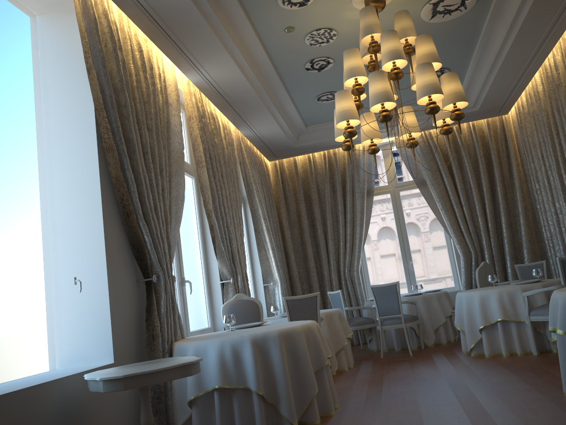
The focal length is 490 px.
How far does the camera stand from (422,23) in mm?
6367

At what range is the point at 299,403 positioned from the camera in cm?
423

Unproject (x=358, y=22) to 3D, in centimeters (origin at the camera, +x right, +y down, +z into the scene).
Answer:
(94, -237, 614)

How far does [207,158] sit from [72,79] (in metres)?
2.52

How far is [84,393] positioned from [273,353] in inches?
59.0

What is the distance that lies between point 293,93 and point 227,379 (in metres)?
5.16

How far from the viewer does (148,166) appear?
4877 millimetres

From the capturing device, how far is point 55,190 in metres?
4.37

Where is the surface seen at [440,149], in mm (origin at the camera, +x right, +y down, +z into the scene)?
(3275, -1313, 10171)

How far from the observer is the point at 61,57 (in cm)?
456

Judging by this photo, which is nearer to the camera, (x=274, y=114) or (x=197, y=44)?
(x=197, y=44)

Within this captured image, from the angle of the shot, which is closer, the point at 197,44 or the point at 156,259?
the point at 156,259

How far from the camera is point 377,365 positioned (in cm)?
684

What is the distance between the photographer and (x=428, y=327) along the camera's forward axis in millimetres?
7968

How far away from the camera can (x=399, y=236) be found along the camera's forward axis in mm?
10316

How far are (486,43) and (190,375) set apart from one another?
6289 millimetres

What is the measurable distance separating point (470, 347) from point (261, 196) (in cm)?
433

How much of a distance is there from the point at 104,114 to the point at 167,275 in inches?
62.9

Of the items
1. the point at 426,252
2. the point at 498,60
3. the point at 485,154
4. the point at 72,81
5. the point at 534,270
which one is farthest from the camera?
the point at 426,252

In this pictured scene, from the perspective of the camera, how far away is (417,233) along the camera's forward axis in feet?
54.2

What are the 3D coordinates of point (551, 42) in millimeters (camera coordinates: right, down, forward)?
(3763, -2376, 6873)

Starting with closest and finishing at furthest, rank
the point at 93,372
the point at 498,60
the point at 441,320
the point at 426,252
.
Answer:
1. the point at 93,372
2. the point at 498,60
3. the point at 441,320
4. the point at 426,252

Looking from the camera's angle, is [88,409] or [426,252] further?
[426,252]
